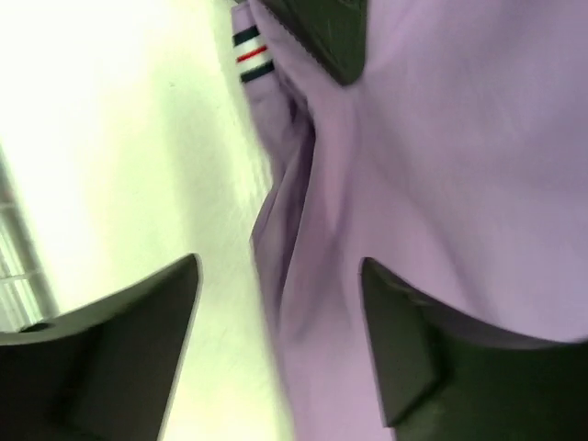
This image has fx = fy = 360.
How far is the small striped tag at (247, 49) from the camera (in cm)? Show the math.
Real size ≈ 2.6 cm
Endpoints: (240, 31), (259, 77)
Size in pixels = √((259 - 240)² + (77 - 31)²) = 50 px
Depth = focal length × real size / size in pixels = 360 × 2.6 / 50 = 18.7 cm
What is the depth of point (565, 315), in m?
0.183
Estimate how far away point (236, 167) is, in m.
0.212
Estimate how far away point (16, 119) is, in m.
0.235
